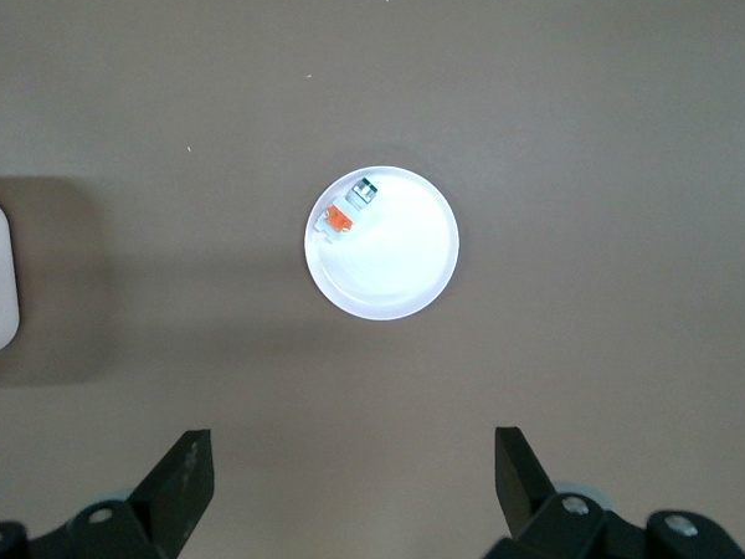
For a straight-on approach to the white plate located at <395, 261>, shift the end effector 2.7 centimetres to the right and 1.1 centimetres up.
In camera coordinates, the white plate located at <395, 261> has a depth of 59.5 centimetres.
